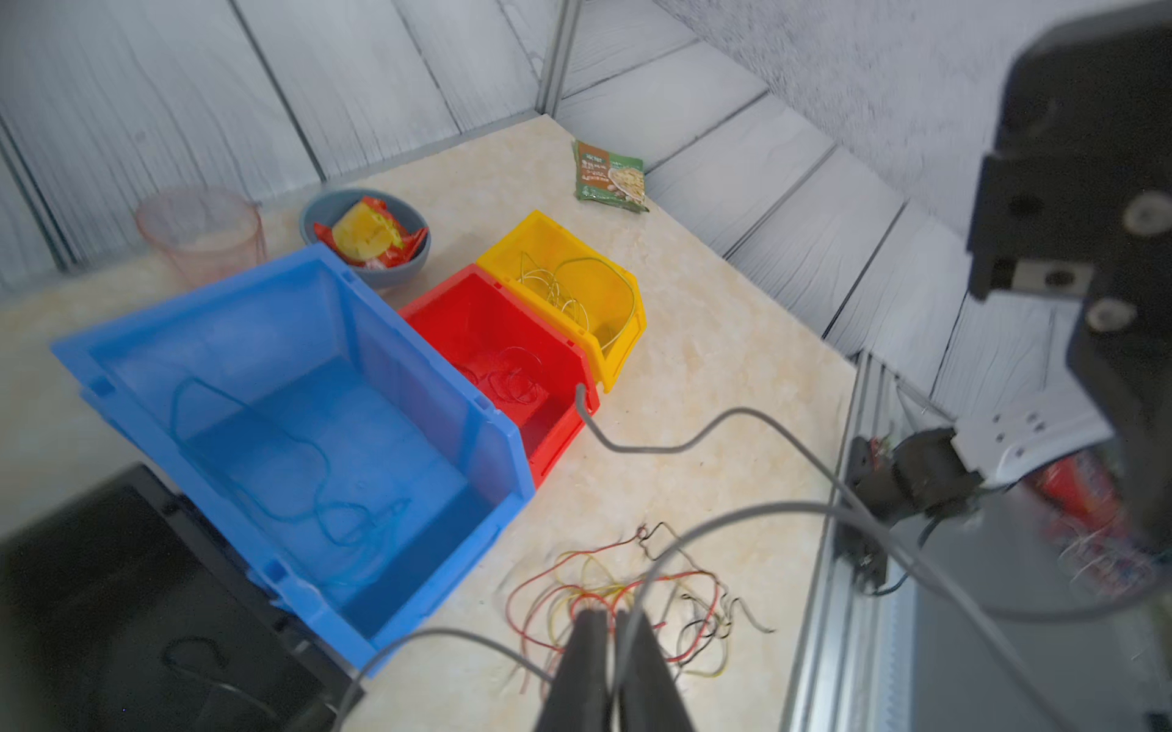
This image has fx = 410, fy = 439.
Q: What is the camera-relative position of the noodle packet, in inches, with the axes x right, y down, z forward?
A: 0.8, -12.4, 26.7
